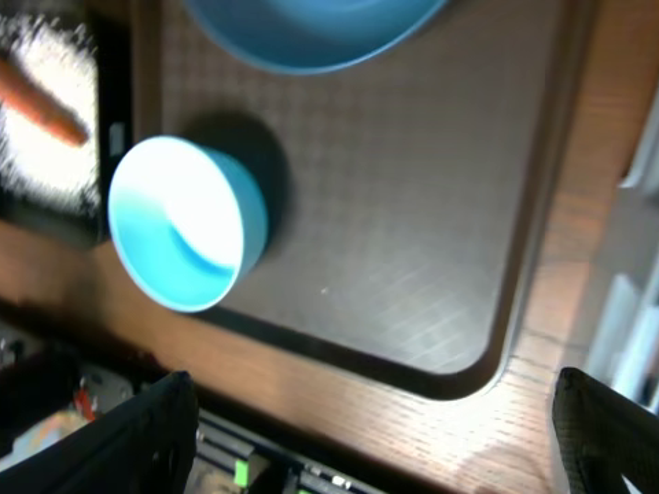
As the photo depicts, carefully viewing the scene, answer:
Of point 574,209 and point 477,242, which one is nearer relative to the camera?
point 574,209

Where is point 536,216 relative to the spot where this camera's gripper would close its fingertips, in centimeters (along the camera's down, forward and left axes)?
(-5.2, 14.9, -11.0)

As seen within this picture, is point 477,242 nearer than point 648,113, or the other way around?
point 648,113

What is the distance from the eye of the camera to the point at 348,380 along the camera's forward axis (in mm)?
336

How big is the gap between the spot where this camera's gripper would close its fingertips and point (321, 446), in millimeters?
297

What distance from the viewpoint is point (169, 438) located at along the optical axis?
82 millimetres

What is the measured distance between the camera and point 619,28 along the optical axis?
207mm

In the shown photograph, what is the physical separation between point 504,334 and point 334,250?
0.409 feet

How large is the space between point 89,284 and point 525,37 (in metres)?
0.427

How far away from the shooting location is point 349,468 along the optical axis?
34.3 centimetres

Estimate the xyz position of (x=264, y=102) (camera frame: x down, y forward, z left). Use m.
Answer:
(-0.100, 0.310, 0.044)

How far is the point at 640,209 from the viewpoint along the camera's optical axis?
180mm

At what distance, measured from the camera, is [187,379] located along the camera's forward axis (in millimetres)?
93

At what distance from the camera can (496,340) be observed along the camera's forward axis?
0.273m

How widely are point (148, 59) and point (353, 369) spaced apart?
0.897 ft

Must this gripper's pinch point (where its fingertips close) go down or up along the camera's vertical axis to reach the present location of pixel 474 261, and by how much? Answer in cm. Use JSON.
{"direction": "up", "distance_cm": 2.5}

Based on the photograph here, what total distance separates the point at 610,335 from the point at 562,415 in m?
0.130

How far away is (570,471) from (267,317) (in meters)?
0.287

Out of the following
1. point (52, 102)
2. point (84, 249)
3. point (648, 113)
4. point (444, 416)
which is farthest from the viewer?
point (52, 102)

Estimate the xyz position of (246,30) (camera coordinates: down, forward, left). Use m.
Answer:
(-0.129, 0.270, 0.049)

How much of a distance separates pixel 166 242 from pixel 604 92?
12.49 inches

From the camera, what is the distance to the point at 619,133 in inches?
8.55

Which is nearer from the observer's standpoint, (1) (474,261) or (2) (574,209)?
(2) (574,209)

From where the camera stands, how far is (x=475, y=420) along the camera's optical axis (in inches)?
11.59

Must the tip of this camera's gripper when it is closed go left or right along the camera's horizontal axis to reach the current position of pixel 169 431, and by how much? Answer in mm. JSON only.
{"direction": "left", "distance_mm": 36}

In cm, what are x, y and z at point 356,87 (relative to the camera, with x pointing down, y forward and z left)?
(-10.0, 27.7, -1.7)

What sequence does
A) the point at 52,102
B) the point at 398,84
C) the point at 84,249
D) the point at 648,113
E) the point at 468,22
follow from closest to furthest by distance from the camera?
the point at 648,113 → the point at 468,22 → the point at 398,84 → the point at 84,249 → the point at 52,102
